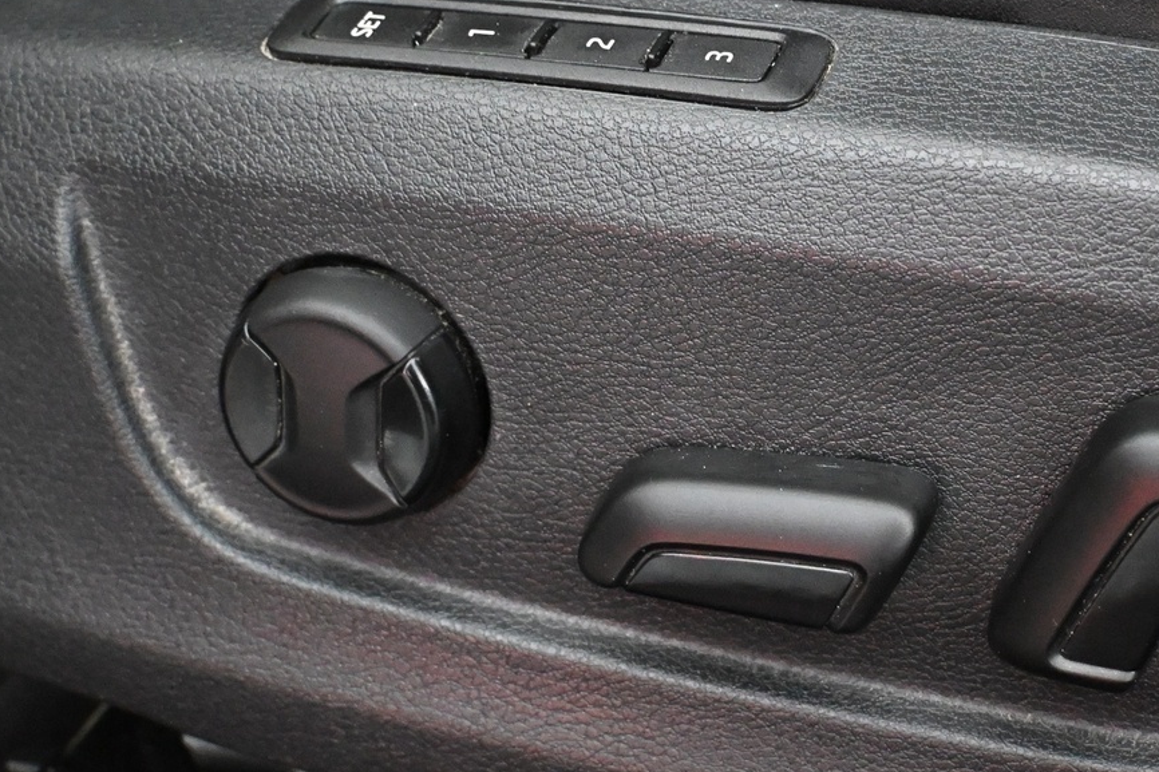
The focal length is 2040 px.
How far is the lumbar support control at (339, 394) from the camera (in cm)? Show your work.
Endpoints: (220, 395), (487, 395)
Real size: about 4.2 cm
Size in pixels = 487 - 220 = 267 px
Depth = focal length * real size / size in pixels = 2040 * 4.2 / 267 = 32.1 cm
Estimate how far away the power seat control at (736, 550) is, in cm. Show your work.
Endpoints: (596, 509), (911, 558)
Real size: about 4.9 cm
Size in pixels = sqrt((911 - 596)^2 + (558 - 509)^2) = 319 px
Depth = focal length * real size / size in pixels = 2040 * 4.9 / 319 = 31.3 cm
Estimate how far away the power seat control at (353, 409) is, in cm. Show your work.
Endpoints: (220, 393), (486, 393)
Real size: about 4.2 cm
Size in pixels = 486 - 220 = 266 px
Depth = focal length * real size / size in pixels = 2040 * 4.2 / 266 = 32.2 cm
